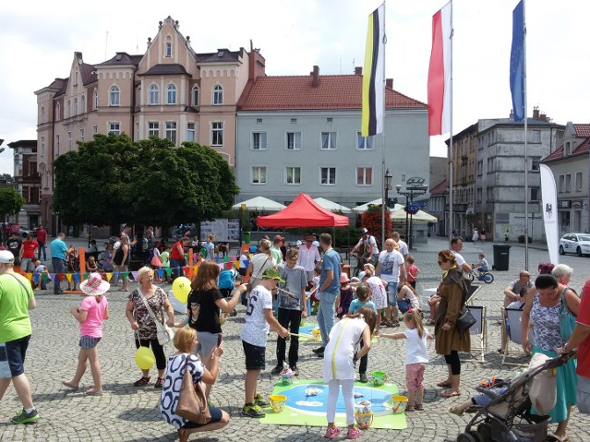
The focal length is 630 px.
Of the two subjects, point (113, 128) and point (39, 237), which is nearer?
point (39, 237)

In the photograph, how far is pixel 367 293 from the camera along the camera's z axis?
322 inches

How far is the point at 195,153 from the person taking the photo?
30.9 m

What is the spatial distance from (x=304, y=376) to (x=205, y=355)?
220 cm

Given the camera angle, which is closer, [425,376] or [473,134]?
[425,376]

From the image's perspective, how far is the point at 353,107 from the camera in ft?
157

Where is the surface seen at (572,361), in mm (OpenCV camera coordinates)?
(2690, 1360, 6238)

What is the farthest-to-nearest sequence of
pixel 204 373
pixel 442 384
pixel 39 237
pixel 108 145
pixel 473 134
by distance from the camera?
pixel 473 134, pixel 108 145, pixel 39 237, pixel 442 384, pixel 204 373

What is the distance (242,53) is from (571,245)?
28095 mm

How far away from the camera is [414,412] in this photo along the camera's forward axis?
715 centimetres

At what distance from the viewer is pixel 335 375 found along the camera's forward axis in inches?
242

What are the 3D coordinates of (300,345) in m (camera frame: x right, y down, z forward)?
(0.09, 2.10, 10.68)

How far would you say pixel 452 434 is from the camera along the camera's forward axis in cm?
642

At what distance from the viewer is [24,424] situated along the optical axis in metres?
6.40

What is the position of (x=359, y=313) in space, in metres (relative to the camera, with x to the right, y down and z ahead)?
(0.71, 1.01, 6.97)

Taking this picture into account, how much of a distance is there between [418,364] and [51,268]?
19690mm

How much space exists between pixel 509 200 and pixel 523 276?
55560 mm

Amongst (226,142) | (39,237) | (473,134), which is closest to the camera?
(39,237)

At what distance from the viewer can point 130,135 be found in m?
51.3

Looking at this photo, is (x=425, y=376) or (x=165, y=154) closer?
(x=425, y=376)

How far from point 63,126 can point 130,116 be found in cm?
1134

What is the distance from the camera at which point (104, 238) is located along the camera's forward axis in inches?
2048

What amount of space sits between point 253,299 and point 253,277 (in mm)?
4019
